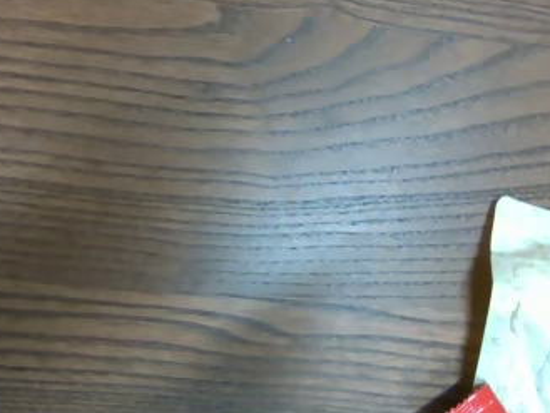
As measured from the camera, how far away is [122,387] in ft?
0.703

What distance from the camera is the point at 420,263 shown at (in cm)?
23.1

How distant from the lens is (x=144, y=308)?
0.713 ft

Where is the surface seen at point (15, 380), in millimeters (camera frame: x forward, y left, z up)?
(210, 101, -68)

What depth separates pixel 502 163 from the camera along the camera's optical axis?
9.41 inches

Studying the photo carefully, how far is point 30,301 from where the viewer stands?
213 millimetres

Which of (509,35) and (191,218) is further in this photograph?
(509,35)

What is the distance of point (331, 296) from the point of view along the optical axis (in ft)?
0.742

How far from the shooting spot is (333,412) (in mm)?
223

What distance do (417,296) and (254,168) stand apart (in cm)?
8.8

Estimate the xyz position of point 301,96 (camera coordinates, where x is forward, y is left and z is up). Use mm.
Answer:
(231, -11, 47)

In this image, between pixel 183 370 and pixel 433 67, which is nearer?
pixel 183 370

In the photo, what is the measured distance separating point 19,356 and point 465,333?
183 millimetres

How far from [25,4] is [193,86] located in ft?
0.247

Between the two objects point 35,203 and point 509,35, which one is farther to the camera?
point 509,35

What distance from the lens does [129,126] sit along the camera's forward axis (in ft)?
0.728

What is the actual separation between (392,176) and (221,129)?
0.246 ft

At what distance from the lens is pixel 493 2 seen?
0.801 feet

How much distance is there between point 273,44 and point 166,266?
0.103 m

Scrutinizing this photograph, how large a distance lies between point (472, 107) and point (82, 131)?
6.55 inches

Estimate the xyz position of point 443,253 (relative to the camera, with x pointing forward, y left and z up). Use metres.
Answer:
(0.233, -0.072, -0.020)
